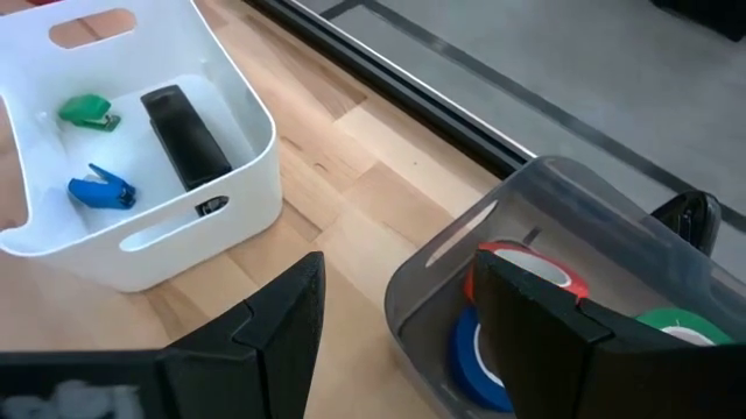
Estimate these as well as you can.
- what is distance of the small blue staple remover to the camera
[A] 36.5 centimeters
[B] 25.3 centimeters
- B
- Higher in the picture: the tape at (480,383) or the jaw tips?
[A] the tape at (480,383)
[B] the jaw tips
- B
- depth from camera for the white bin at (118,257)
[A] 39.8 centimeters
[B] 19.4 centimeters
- B
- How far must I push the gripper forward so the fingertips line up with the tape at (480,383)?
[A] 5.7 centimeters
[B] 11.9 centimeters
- A
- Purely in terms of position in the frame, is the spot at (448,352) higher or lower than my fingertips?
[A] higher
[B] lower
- B
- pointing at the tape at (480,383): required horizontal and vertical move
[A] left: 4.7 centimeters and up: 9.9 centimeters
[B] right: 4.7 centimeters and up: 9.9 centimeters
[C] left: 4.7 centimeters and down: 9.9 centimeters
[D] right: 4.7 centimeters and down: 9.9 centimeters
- D
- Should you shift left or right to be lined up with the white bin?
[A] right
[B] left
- B
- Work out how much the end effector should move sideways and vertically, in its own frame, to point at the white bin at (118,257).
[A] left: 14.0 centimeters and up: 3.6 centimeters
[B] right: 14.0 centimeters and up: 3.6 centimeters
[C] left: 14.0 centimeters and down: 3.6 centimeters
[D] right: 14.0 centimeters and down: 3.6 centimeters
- C
